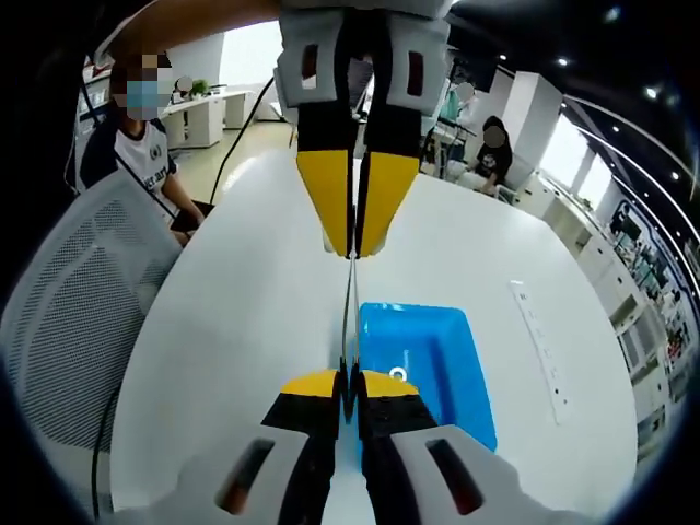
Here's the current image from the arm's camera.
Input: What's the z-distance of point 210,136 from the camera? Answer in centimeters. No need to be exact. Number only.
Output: 242
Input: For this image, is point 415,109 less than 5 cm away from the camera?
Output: no
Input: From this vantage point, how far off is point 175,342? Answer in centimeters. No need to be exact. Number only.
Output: 19
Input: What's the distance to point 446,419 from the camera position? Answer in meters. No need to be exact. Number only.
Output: 0.19
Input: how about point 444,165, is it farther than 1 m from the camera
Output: yes
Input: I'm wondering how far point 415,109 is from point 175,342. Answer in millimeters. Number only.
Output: 287
